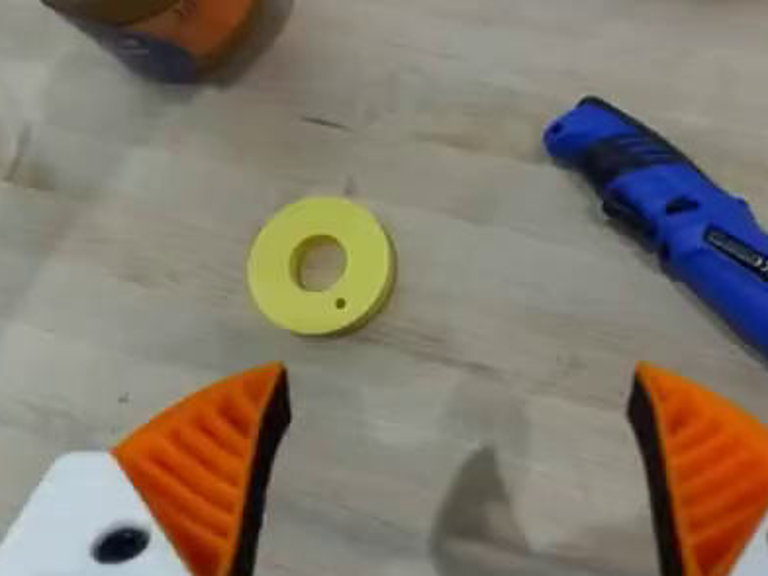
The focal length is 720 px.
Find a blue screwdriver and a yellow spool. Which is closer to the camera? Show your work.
Blue screwdriver: at (690, 222), depth ≈ 38.5 cm
Yellow spool: at (328, 312), depth ≈ 42.9 cm
Depths: 38.5 < 42.9
Closer to the camera: blue screwdriver
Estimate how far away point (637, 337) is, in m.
0.414
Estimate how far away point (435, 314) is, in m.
0.435
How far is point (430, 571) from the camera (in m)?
0.402
